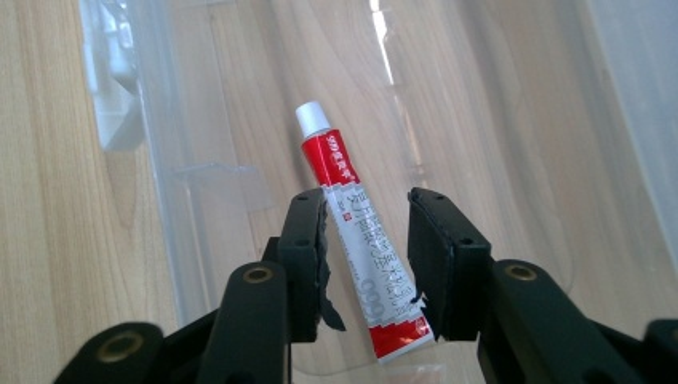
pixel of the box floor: (494, 160)
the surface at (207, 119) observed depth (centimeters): 18.8
